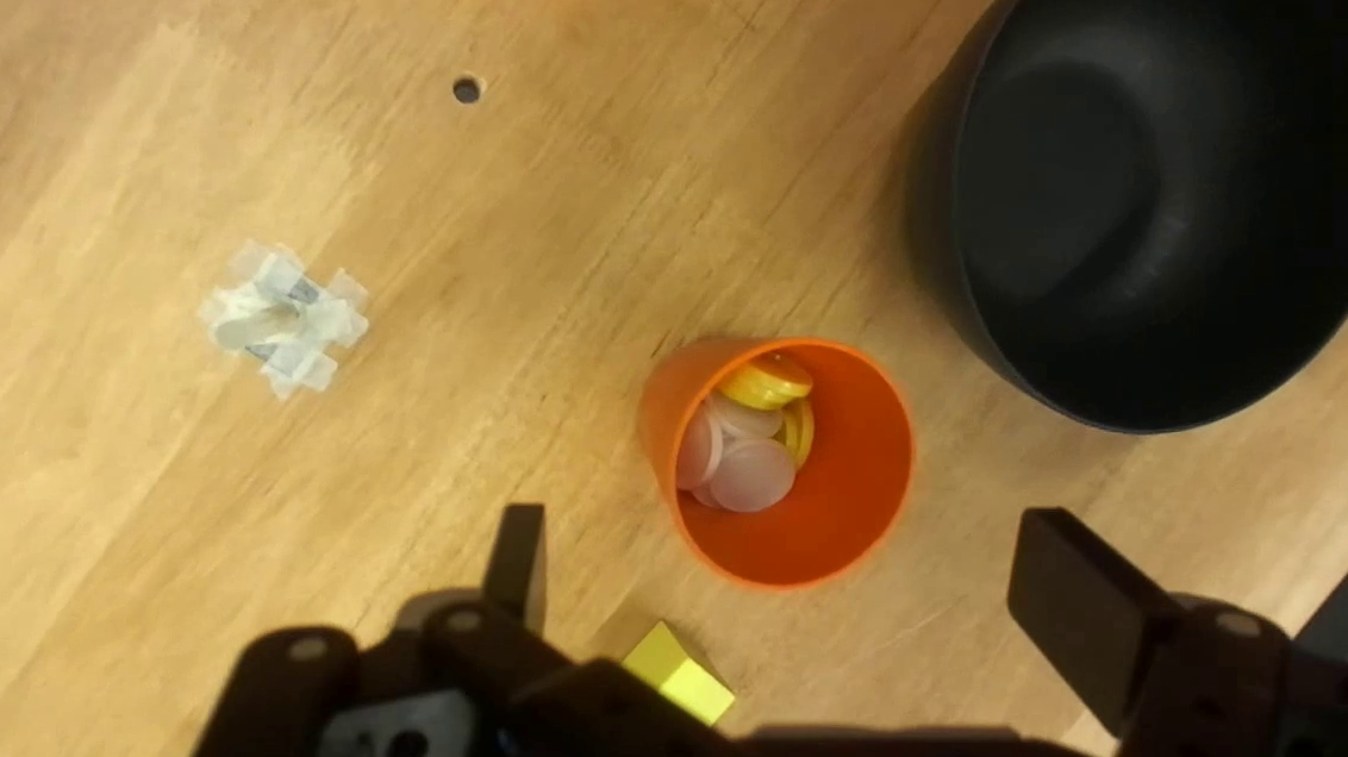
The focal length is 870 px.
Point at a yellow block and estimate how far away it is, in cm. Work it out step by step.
Pixel: (659, 662)
Opposite edges: (641, 642), (719, 715)
Size in the image = sqrt((719 - 641)^2 + (715 - 642)^2) = 107 px
Real size ≈ 4.1 cm
Depth = focal length * real size / size in the image = 870 * 4.1 / 107 = 33.3 cm
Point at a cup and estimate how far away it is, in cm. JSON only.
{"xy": [785, 545], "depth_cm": 28.5}
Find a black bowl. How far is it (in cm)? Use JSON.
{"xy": [1140, 194], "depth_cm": 34.6}
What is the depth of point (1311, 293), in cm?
31.0
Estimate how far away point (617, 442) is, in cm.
33.4
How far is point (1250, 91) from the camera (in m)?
0.322
